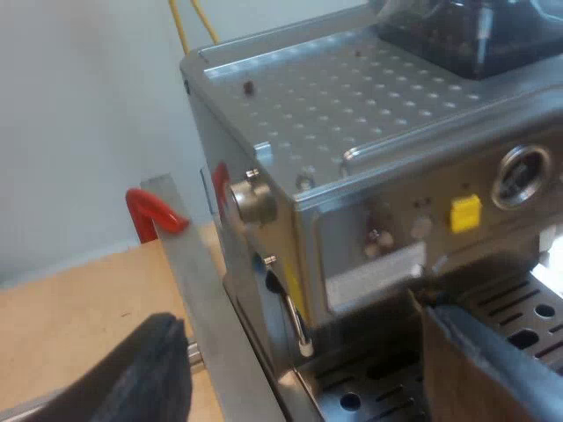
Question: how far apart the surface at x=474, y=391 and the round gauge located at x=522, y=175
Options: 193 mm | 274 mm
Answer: 274 mm

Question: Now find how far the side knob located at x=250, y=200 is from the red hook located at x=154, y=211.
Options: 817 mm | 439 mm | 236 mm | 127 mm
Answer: 439 mm

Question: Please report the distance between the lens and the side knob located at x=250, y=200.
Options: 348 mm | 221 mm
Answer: 348 mm

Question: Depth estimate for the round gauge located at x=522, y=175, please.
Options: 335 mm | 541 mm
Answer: 335 mm

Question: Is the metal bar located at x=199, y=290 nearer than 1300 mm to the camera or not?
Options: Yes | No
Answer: Yes

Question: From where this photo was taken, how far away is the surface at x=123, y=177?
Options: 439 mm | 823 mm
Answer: 823 mm

